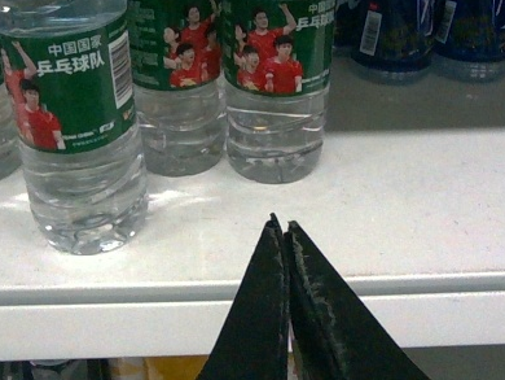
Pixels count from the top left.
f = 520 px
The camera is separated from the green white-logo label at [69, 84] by 0.216 meters.
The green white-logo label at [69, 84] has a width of 0.052 meters.
